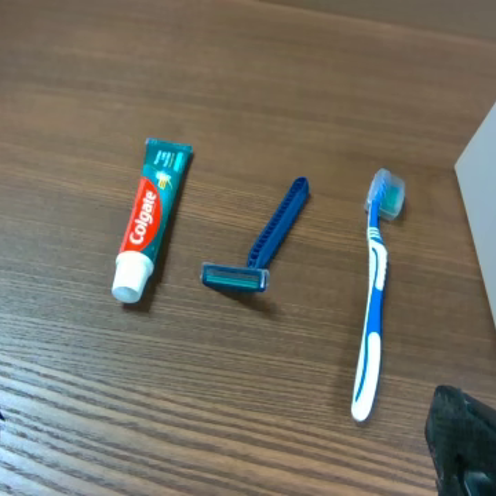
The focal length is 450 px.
If you scanned the image starting at its left edge, which would you reach last, the blue razor at (247,280) or the toothpaste tube at (167,156)?
the blue razor
If this photo were mirrored left to right, would the blue toothbrush at (385,201) end up on the right half?
no
If the screen darkens row by row starting at the bottom, which of the blue razor at (247,280) or the toothpaste tube at (167,156) goes dark first?
the blue razor
Which gripper side, right or left, should face away from the blue toothbrush at (385,201) for a sideways push, as the camera sees it?
left
Turn the photo upside down with a half-turn. Is the blue razor at (247,280) then to the left or right of the toothpaste tube at (167,156)?
left
